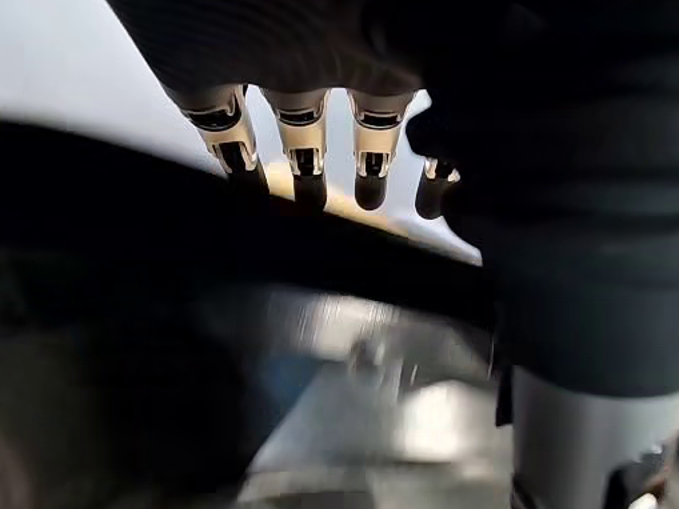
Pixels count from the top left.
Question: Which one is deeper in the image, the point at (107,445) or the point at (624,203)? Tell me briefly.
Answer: Probably the point at (107,445).

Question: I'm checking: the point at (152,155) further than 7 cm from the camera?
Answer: Yes.

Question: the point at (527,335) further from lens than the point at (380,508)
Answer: No.

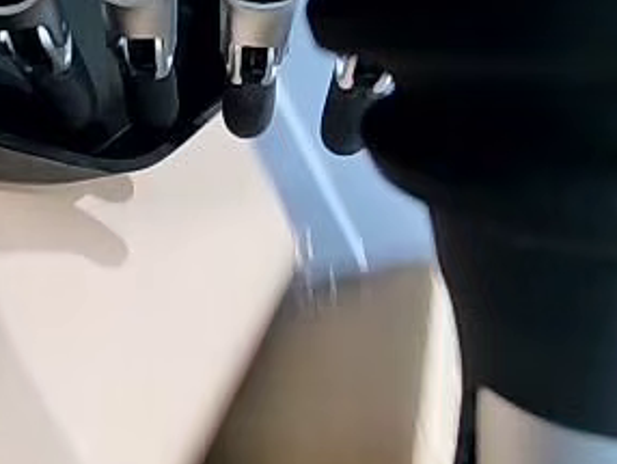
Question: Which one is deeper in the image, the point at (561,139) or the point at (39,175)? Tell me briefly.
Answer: Probably the point at (39,175).

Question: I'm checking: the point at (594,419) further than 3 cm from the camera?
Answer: Yes.

